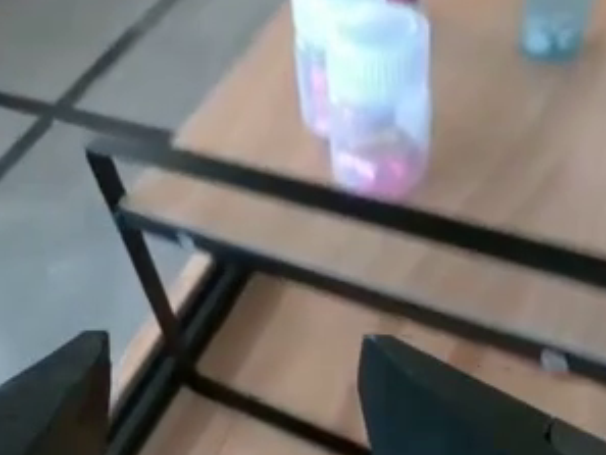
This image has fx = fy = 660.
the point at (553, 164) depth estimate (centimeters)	24.9
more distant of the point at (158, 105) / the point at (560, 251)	point at (158, 105)
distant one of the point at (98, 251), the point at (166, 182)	point at (98, 251)
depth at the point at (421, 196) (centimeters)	24.5
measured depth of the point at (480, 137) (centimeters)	26.2
